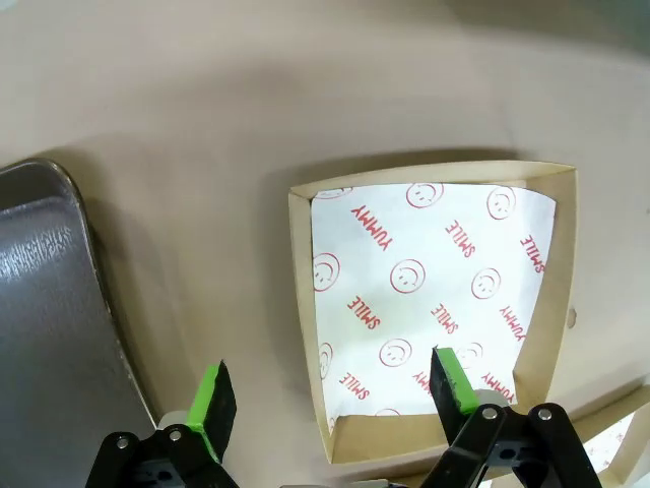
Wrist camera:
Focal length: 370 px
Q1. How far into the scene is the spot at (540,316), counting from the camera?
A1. 18.3 cm

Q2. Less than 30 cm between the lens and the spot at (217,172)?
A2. yes

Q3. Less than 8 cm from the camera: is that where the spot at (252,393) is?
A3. no

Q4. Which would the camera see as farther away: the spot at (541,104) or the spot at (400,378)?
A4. the spot at (400,378)

